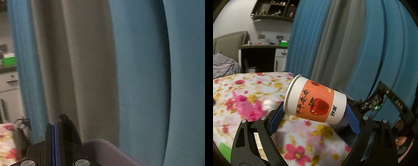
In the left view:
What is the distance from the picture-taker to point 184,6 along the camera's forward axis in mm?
181

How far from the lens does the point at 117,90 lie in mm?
403

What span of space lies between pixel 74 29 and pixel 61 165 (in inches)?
13.72

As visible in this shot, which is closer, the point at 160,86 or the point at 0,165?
the point at 160,86

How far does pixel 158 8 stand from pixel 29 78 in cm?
82.7

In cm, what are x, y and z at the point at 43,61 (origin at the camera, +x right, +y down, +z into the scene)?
(-16.1, -6.0, 46.9)

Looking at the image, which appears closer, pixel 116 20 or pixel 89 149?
pixel 116 20

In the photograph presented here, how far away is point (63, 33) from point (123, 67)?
0.211 metres

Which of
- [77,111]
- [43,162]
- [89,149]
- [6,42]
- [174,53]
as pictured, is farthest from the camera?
[6,42]

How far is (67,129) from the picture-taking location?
0.118 metres

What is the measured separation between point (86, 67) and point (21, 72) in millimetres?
896

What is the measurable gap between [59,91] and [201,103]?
1.270 feet

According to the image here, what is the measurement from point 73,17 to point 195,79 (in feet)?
0.944

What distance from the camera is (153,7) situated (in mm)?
242

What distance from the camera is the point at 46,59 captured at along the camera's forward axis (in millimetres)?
466

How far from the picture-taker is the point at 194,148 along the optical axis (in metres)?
0.203

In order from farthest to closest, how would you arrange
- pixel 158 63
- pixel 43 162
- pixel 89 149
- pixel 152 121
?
pixel 89 149 > pixel 152 121 > pixel 158 63 > pixel 43 162

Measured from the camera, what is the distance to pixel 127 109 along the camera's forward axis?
13.93 inches

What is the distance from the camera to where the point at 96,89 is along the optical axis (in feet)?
1.361

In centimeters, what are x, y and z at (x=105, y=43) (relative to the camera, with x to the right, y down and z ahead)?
(0.9, -8.5, 38.1)

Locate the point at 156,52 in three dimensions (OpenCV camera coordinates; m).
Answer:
(0.083, -0.045, 0.259)

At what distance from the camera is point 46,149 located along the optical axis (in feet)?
0.285

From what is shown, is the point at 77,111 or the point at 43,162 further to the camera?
the point at 77,111
